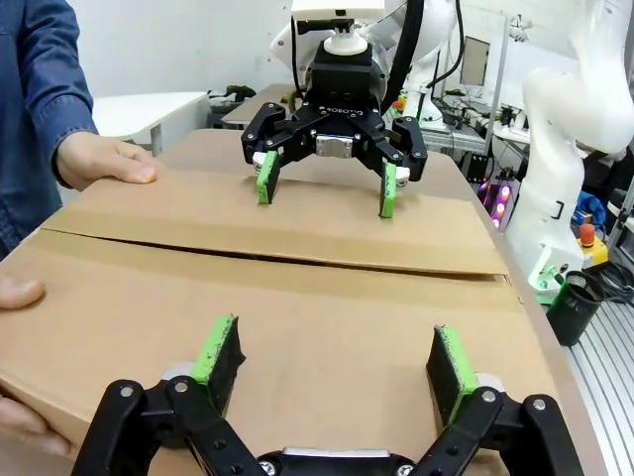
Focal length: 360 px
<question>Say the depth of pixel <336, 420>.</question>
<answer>12.6 centimetres.</answer>
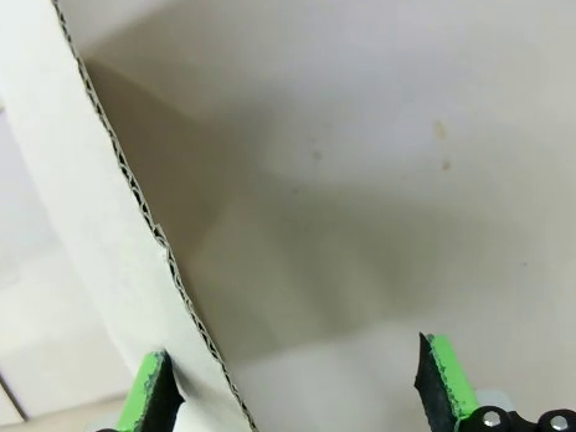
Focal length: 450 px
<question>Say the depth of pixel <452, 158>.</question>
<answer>27.1 centimetres.</answer>
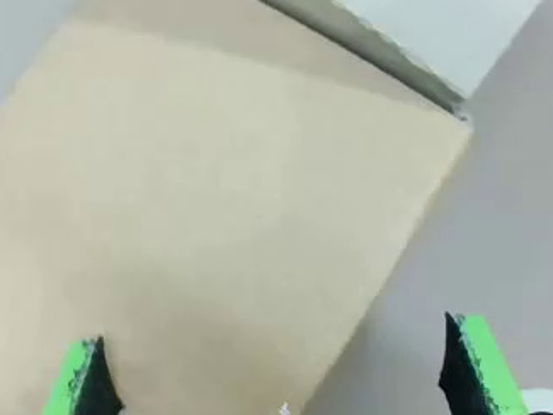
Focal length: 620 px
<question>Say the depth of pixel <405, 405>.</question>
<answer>25.8 centimetres.</answer>
